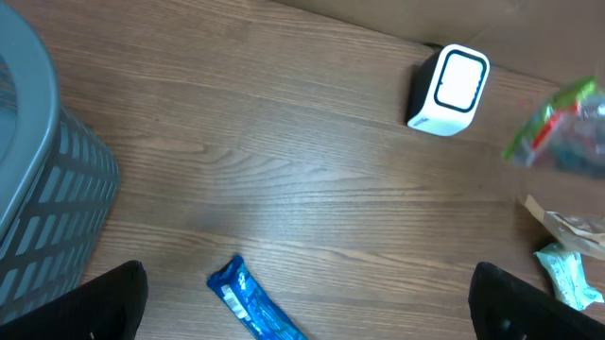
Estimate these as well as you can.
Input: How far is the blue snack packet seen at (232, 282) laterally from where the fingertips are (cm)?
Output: In the left-right direction, the blue snack packet seen at (232, 282) is displaced from the claw by 9.8 cm to the left.
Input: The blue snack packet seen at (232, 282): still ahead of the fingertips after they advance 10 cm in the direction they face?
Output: yes
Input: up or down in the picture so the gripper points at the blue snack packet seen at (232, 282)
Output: To be aimed dead at the blue snack packet seen at (232, 282), I should move in my camera view down.
